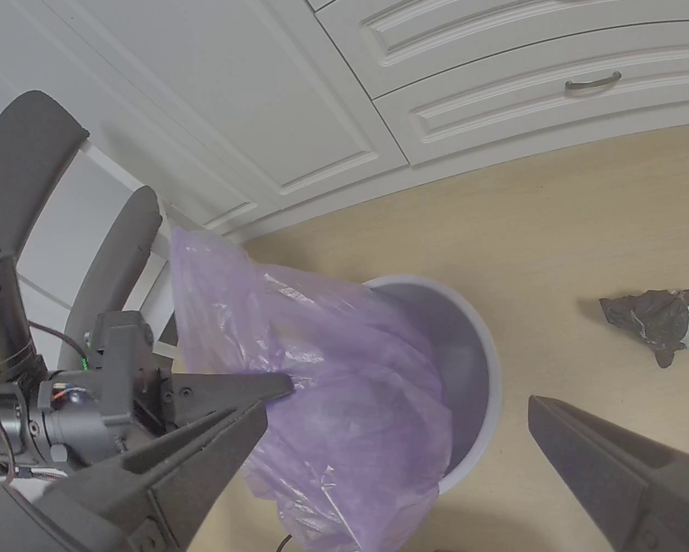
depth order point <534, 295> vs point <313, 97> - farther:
point <313, 97>
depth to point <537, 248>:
441mm
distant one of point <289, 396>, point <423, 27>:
point <423, 27>
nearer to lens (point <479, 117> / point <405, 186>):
point <479, 117>
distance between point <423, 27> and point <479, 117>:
205mm
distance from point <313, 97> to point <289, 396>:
513mm
